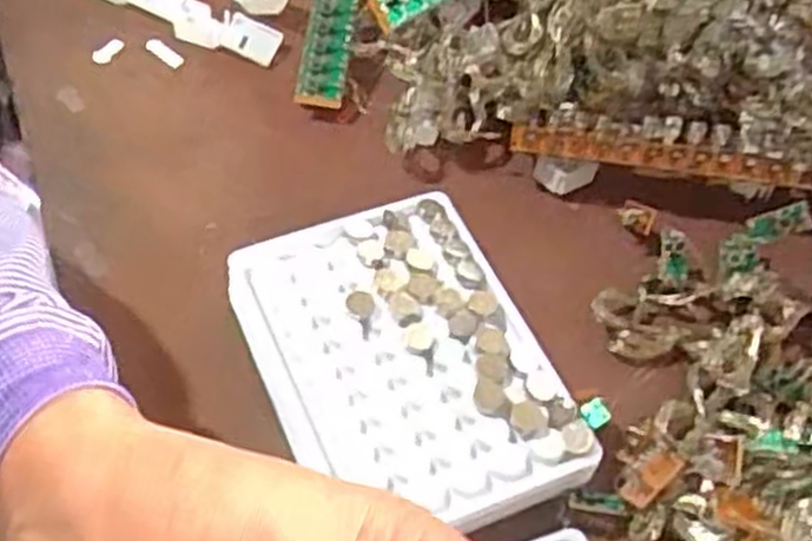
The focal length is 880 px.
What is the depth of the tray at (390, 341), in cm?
33.4
